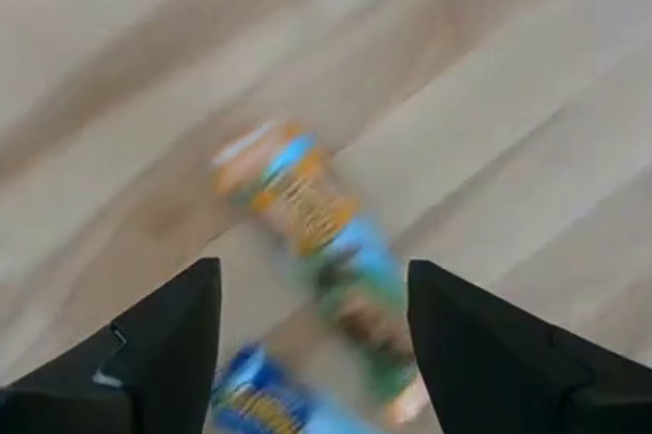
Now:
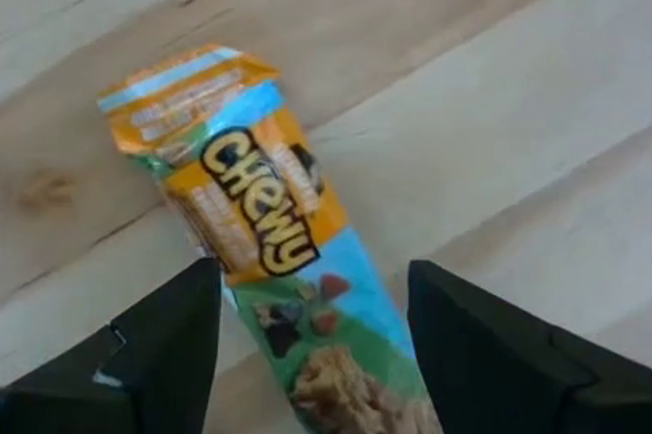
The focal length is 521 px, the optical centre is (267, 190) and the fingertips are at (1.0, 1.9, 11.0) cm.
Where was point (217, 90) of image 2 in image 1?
[272, 146]
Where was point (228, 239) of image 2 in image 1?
[286, 233]
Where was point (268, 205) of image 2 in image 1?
[307, 209]
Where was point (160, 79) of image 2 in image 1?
[242, 143]
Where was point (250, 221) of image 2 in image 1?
[298, 220]
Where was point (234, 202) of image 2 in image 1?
[288, 211]
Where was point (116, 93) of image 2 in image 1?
[218, 154]
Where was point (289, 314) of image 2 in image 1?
[325, 271]
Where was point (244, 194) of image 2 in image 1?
[293, 205]
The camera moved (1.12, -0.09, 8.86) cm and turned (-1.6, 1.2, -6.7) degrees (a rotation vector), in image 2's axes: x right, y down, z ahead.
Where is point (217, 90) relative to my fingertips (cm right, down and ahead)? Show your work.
Match in image 1: (272, 146)
Lens distortion: small
With the camera's turn undone = (272, 146) rotated by (1.6, -1.2, 6.7) degrees = (267, 132)
Parallax in x = 267 - 217 = 50 px
Pixels from centre = 267 - 267 = 0 px
Depth = (focal length × move right - pixels from centre × move ahead) / parallax = (521 × 1.12 - 0 × 8.86) / 50 = (583.52 - 0) / 50 = 583.52 / 50 = 11.7 cm
Right of the camera = (x - centre x) × depth / focal length = (217 - 267) × 11.7 / 521 = -1.1 cm
Down from the camera = (y - centre y) × depth / focal length = (90 - 190) × 11.7 / 521 = -2.2 cm
Offset = (right, down, depth) - fingertips = (-1.1, -2.2, 11.7) - (1.0, 1.9, 11.0) = (-2.1, -4.1, 0.7) cm
Would the fingertips close on that exact spot? no
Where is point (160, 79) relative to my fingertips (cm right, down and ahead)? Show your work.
Match in image 1: (242, 143)
Lens distortion: small
With the camera's turn undone = (242, 143) rotated by (1.6, -1.2, 6.7) degrees = (238, 125)
Parallax in x = 238 - 160 = 78 px
Pixels from centre = 238 - 267 = -29 px
Depth = (focal length × move right - pixels from centre × move ahead) / parallax = (521 × 1.12 - (-29) × 8.86) / 78 = (583.52 - (-256.94)) / 78 = 840.46 / 78 = 10.8 cm
Right of the camera = (x - centre x) × depth / focal length = (160 - 267) × 10.8 / 521 = -2.2 cm
Down from the camera = (y - centre y) × depth / focal length = (79 - 190) × 10.8 / 521 = -2.3 cm
Offset = (right, down, depth) - fingertips = (-2.2, -2.3, 10.8) - (1.0, 1.9, 11.0) = (-3.2, -4.2, -0.2) cm
Would the fingertips close on that exact spot? no
